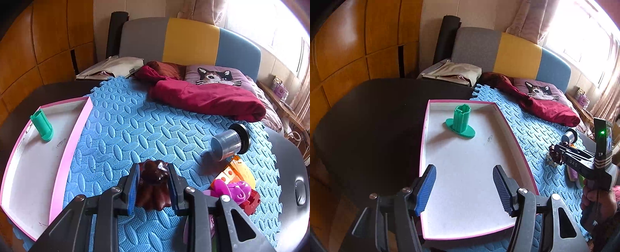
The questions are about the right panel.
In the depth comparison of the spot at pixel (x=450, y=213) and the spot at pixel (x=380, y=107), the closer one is the spot at pixel (x=450, y=213).
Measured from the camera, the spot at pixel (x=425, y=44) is 1021 mm away.
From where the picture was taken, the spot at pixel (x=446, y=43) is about 837 mm away.
